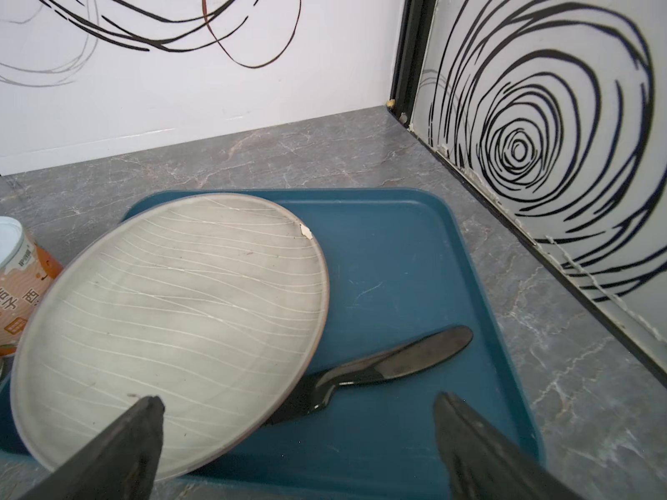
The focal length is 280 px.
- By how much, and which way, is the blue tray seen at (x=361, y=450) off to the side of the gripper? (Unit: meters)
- Around 0.032 m right.
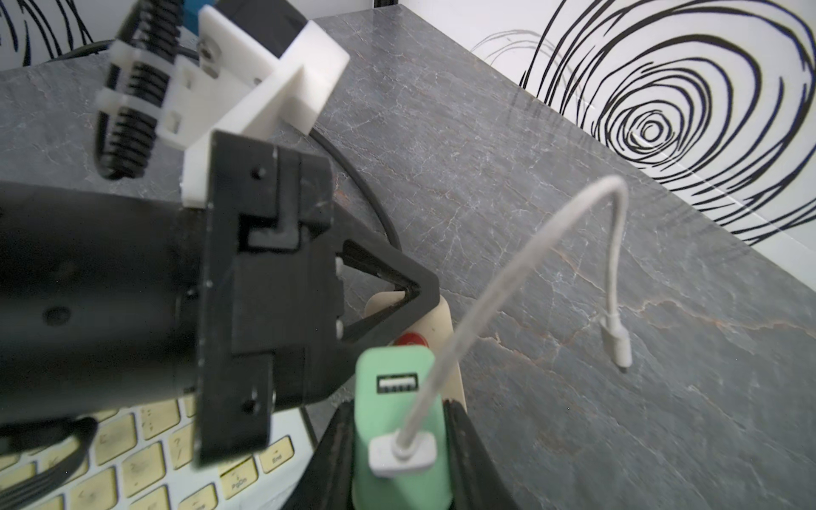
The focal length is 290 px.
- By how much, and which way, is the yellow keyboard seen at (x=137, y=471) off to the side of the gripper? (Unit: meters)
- Around 0.114 m left.
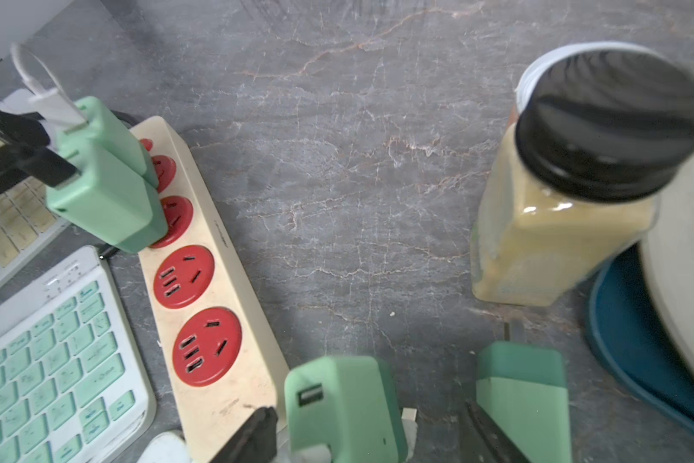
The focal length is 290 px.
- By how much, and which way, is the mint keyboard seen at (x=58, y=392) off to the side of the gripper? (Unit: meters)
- Around 0.192 m left.
